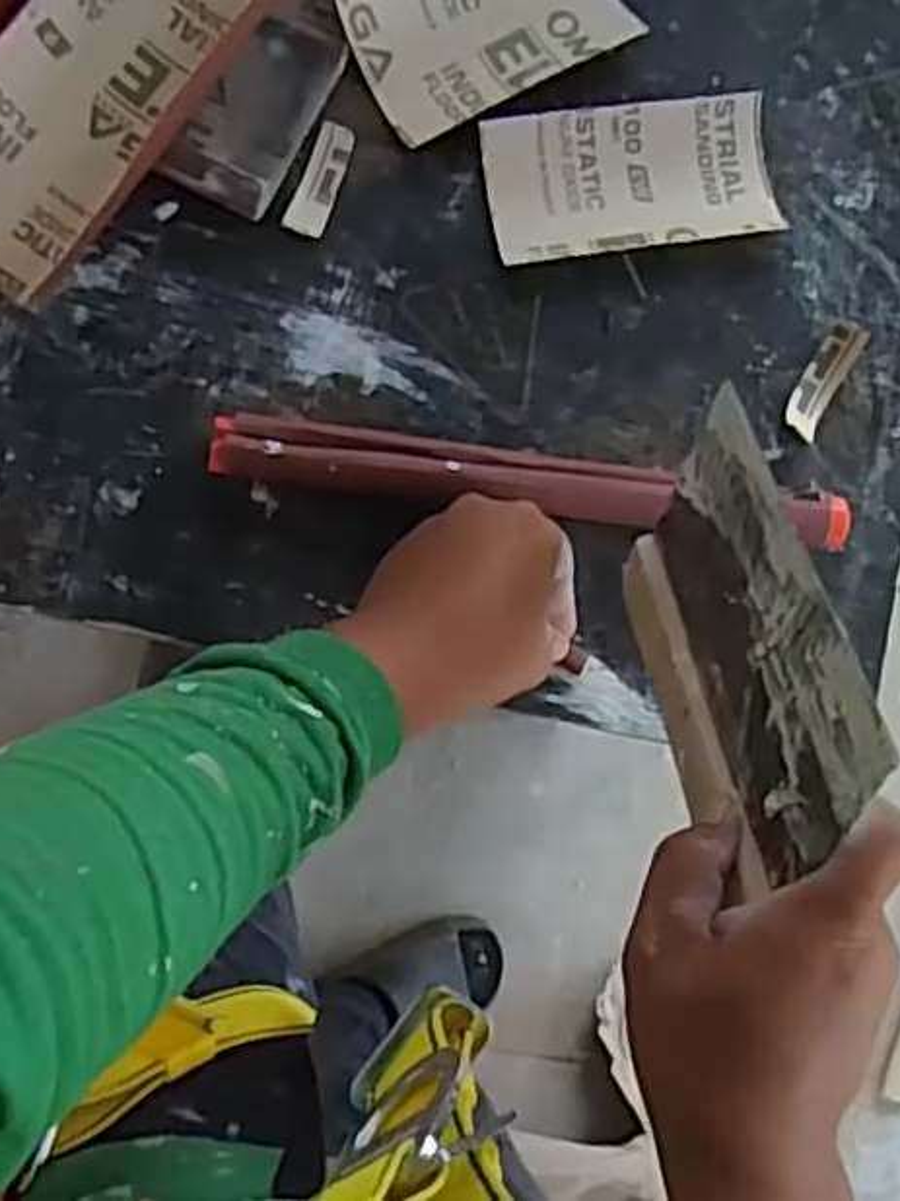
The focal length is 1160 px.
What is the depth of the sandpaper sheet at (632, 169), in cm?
61.6
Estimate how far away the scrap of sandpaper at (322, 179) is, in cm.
59.6
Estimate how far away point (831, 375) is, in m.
0.611
